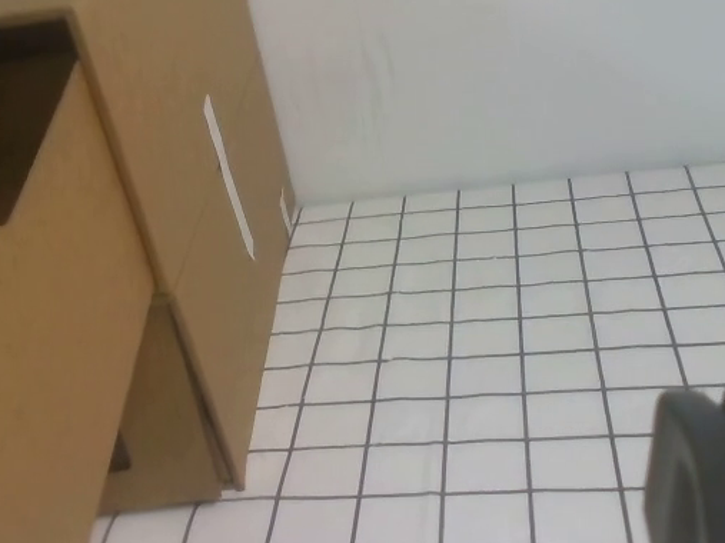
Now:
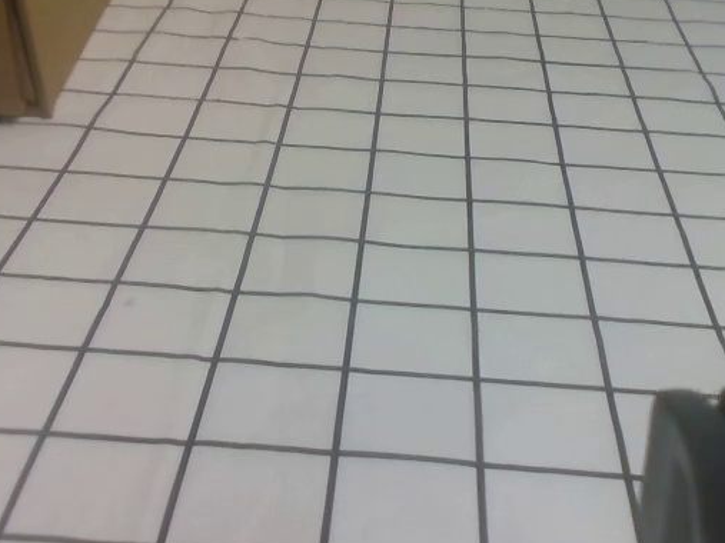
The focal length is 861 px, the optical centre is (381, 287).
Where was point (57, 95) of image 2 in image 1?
[246, 460]
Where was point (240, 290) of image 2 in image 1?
out of view
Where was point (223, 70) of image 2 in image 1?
[380, 403]
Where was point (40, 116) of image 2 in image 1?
[235, 489]
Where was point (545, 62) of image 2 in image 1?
[678, 345]
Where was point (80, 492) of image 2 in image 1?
out of view
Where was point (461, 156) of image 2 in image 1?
[616, 487]
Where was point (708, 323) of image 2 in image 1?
out of view
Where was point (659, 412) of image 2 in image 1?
on the gripper
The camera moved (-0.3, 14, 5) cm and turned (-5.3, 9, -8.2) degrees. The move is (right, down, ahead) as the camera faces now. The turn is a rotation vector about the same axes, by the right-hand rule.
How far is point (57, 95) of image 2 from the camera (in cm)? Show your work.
In image 1: (246, 460)
Lens distortion: small
Corrected for the turn = (246, 460) rotated by (5.3, -9, 8.2) degrees = (87, 352)
Parallax in y = 352 - 95 = 257 px
Pixels from centre = 352 - 287 = 65 px
Depth = (focal length * move down - pixels from centre * move ahead) / parallax = (861 * 14 - 65 * 5) / 257 = (12054 - 325) / 257 = 11729 / 257 = 45.6 cm
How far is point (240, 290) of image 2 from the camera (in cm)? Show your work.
In image 1: out of view, so can't triangulate
Depth by eye ~ 34.4 cm
